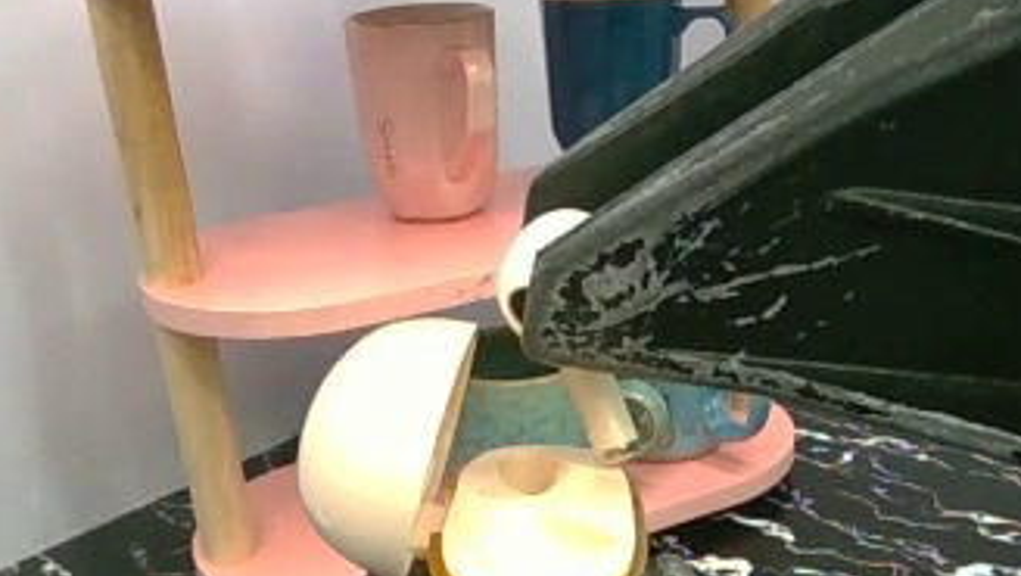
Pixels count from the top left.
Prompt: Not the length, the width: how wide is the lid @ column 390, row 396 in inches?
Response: 0.6 inches.

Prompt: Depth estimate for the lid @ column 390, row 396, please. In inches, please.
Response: 4.8 inches.

